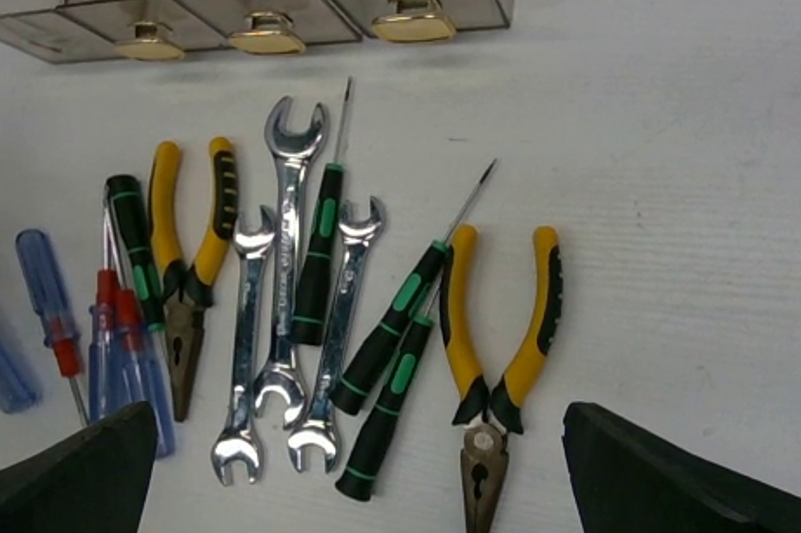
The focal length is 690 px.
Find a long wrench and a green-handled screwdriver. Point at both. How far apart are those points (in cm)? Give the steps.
Long wrench: pixel (296, 151), depth ≈ 38.0 cm
Green-handled screwdriver: pixel (374, 356), depth ≈ 34.6 cm
Offset in the image plane ≈ 12.0 cm
Depth offset = 38.0 − 34.6 = 3.4 cm
Straight-line distance = √(offset in the image plane² + depth offset²) = √(12.0² + 3.4²) = 12.5 cm
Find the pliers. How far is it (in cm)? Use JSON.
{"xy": [489, 414], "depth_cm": 32.6}
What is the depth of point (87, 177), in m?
0.445
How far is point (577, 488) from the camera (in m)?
0.141
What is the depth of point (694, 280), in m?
0.299
